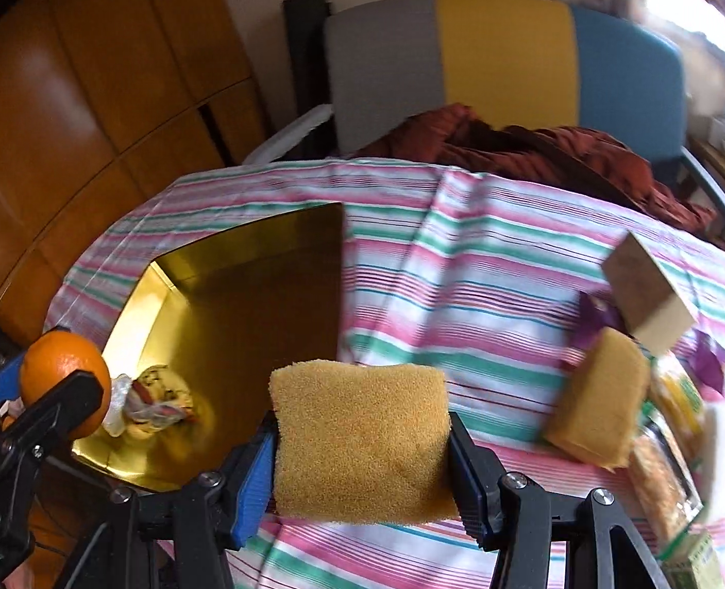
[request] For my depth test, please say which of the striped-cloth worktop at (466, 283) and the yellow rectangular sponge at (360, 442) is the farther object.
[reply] The striped-cloth worktop
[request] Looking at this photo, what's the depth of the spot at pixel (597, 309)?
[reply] Approx. 8.2 inches
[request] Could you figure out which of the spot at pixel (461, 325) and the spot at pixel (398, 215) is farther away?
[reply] The spot at pixel (398, 215)
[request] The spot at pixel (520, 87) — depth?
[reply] Approx. 25.8 inches
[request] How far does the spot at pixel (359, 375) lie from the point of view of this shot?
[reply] Approx. 4.0 inches
